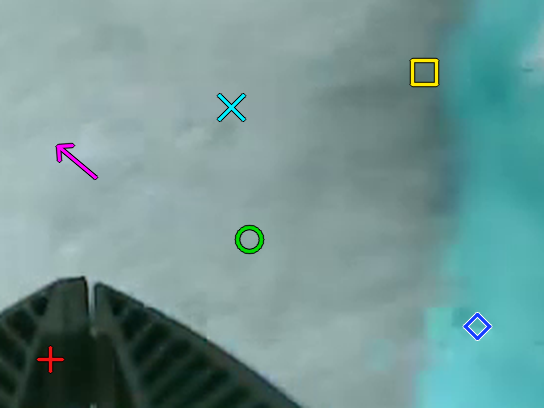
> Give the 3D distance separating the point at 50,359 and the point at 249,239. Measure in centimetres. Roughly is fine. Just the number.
14
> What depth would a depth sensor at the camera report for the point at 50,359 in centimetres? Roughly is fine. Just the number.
12
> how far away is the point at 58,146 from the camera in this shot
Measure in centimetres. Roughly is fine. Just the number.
25
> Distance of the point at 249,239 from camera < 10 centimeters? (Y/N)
N
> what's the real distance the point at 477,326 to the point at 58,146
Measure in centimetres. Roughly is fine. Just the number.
13
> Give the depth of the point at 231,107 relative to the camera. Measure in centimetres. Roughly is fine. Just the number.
25
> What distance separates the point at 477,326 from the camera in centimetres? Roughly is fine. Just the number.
25
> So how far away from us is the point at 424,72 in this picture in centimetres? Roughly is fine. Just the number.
25
